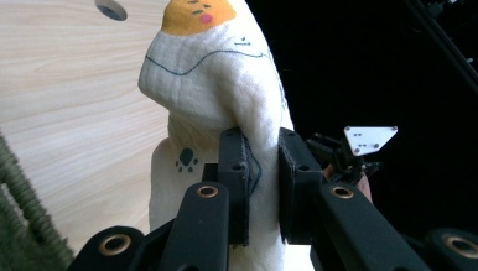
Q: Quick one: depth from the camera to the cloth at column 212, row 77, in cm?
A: I'd say 9.9 cm.
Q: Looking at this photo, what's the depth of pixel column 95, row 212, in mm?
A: Approximately 255 mm.
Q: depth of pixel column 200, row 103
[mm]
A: The depth is 104 mm.
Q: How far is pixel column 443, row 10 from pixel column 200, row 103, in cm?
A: Just about 148.1 cm.
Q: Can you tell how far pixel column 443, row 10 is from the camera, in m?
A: I'd say 1.158 m.
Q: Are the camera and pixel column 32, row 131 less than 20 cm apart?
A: No
